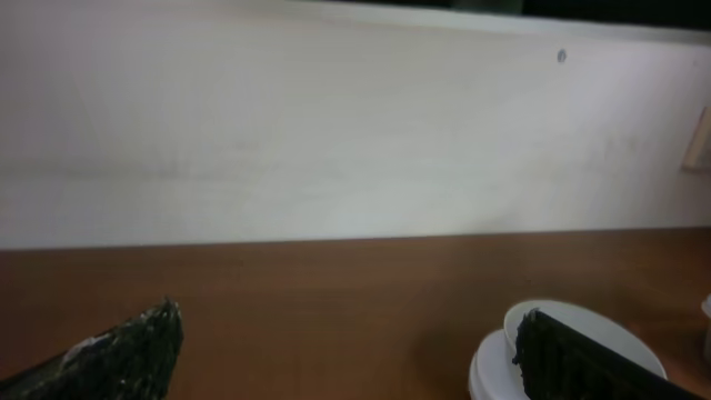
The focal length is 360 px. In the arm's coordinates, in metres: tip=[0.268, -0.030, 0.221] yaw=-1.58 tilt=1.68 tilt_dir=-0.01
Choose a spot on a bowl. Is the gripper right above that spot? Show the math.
Bowl: at (600, 327)
Where the gripper would land: below the image
Error right in the image ≈ 0.239 m
Error up in the image ≈ 0.201 m
Image right, in the arm's axes = (cos(yaw), sin(yaw)) = (cos(-1.58), sin(-1.58)) = (-0.009, -1.000)
Image up, in the arm's axes = (-sin(yaw), cos(yaw)) = (1.000, -0.009)
Move = error right * image right + error up * image up = 0.239 * (-0.009, -1.000) + 0.201 * (1.000, -0.009) = (0.199, -0.241) m
Target = tip + move = (0.268, -0.030) + (0.199, -0.241) = (0.467, -0.271) m
Length of the move = sqrt(0.199^2 + (-0.241)^2) = 0.313 m
Lined up (within 0.02 m)? 0.313 >= 0.02, so no
